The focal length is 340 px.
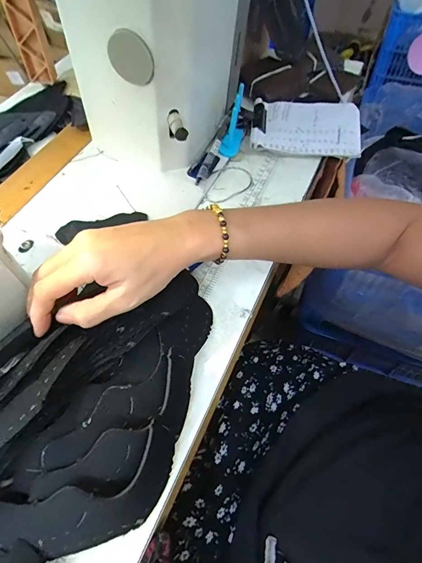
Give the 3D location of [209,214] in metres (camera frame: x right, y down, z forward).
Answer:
(-0.001, -0.055, 0.280)

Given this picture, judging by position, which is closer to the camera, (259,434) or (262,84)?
(259,434)

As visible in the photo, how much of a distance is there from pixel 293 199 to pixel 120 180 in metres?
0.219

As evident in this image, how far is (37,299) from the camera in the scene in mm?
240

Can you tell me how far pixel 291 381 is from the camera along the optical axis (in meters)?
0.494

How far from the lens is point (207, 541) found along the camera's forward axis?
380 millimetres

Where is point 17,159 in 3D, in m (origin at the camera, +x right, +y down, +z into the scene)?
(-0.278, -0.175, 0.487)

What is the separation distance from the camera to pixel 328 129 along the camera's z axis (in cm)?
47.1

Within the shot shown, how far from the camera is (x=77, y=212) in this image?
1.305 ft

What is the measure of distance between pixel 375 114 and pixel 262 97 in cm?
79.9

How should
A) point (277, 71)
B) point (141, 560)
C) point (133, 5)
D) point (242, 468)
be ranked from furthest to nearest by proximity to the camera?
point (277, 71) → point (242, 468) → point (133, 5) → point (141, 560)

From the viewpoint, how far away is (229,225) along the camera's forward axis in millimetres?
271

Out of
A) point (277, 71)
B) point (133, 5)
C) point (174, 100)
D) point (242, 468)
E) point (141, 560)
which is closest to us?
point (141, 560)

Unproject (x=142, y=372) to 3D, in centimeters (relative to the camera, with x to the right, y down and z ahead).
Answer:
(-5.6, 7.5, 27.9)

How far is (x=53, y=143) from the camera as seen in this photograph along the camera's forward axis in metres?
0.453

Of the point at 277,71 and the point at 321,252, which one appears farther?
the point at 277,71

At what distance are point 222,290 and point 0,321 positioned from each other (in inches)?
7.84

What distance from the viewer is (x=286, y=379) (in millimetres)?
499

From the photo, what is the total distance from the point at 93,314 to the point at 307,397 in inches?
12.68

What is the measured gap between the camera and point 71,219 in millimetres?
392

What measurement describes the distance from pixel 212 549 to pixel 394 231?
38.7 cm

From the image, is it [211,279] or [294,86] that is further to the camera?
[294,86]

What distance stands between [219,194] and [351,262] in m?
0.188
